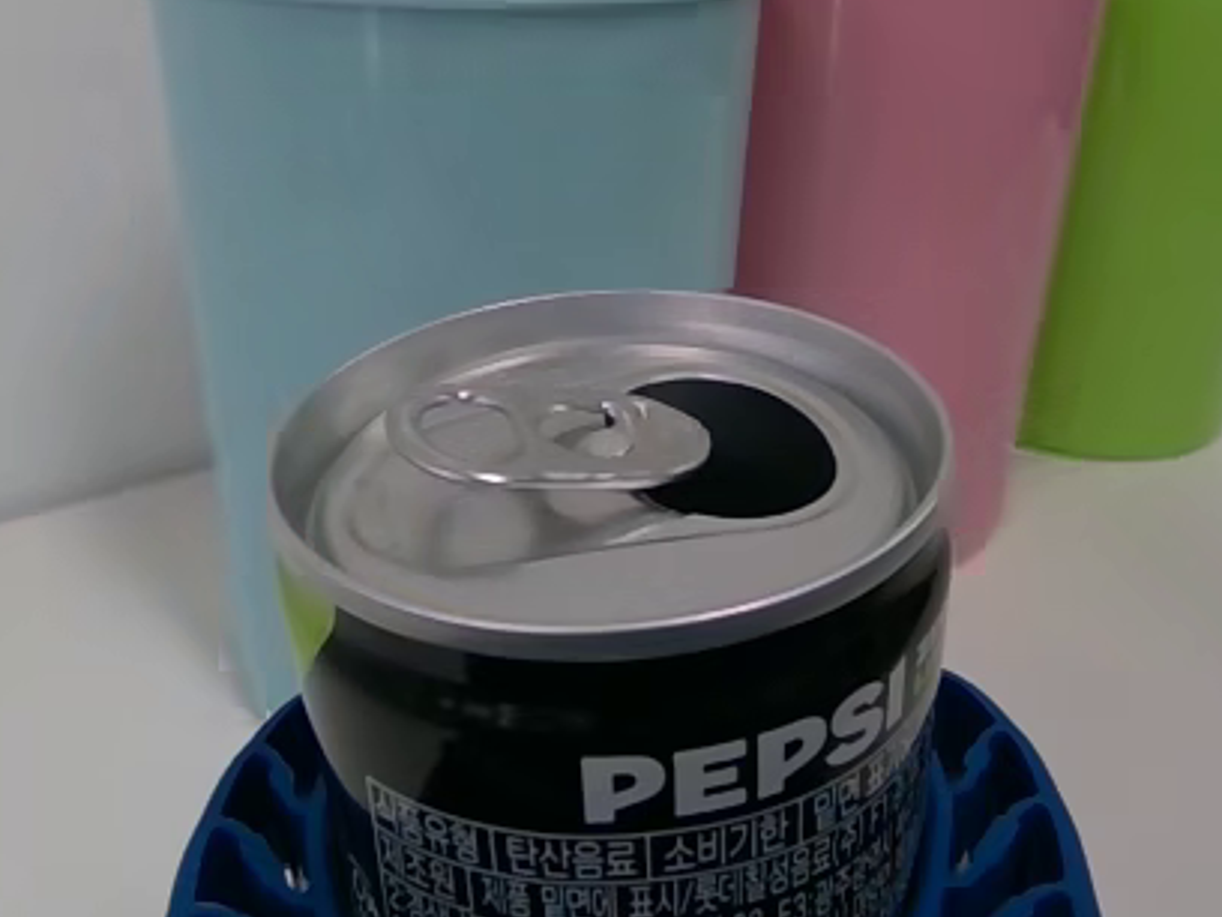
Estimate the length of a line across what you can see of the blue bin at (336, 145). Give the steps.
Physical size ~ 13.8 cm
Edge pixels: (199, 327), (733, 256)
Size in the image = sqrt((733 - 199)**2 + (327 - 256)**2) = 539 px
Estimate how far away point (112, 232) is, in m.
0.432
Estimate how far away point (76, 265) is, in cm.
42.8
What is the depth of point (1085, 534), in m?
0.462
